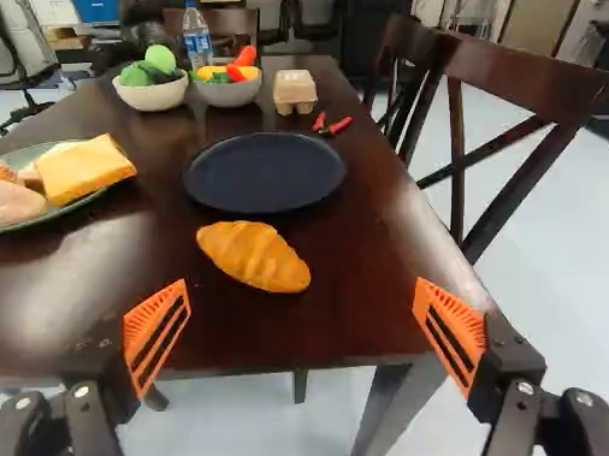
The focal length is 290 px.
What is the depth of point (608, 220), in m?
1.39
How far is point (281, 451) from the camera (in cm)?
70.4
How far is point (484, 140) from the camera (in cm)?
209.6
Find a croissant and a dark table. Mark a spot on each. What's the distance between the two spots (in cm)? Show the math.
Croissant: pixel (253, 256), depth ≈ 28.3 cm
Dark table: pixel (370, 311), depth ≈ 27.9 cm
Difference in the image plane ≈ 12.6 cm
Depth difference = 28.3 - 27.9 = 0.4 cm
Straight-line distance = sqrt(difference in the image plane^2 + depth difference^2) = sqrt(12.6^2 + 0.4^2) = 12.6 cm
